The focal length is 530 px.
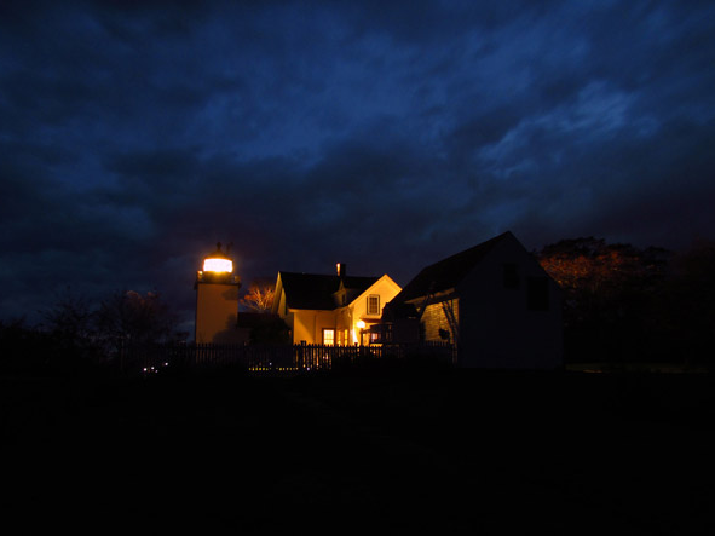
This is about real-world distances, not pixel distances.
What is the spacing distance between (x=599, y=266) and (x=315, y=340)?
2156 centimetres

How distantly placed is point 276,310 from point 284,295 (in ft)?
15.9

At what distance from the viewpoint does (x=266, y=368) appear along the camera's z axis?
70.4ft

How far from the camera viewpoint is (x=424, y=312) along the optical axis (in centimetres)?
2997

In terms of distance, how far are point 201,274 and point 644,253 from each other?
114 ft

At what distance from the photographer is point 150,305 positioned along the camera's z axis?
4603 cm

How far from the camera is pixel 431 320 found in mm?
29076

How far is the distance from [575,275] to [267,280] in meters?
27.6

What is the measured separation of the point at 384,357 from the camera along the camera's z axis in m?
20.7

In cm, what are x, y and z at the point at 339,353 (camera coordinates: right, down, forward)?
(-76, 359, 2225)

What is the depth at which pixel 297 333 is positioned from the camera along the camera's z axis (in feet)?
124

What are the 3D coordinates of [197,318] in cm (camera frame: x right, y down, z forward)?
(-923, 294, 3075)

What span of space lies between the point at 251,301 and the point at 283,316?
10471 millimetres

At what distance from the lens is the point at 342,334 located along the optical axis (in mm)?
38809

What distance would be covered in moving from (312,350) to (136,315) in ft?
83.0

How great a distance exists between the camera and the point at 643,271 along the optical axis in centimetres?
3963

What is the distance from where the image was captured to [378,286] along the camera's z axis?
3685 centimetres

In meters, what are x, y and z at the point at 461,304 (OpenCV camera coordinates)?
(5.04, 1.76, 25.81)
